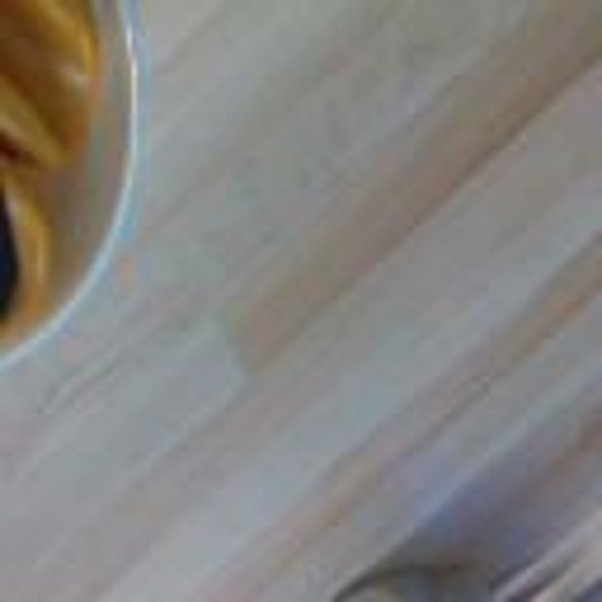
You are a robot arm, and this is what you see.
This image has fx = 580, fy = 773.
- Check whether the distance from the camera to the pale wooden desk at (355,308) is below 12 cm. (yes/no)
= no
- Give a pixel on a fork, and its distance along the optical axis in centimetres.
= fork not visible
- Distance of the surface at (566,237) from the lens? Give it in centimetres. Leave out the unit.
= 27.9
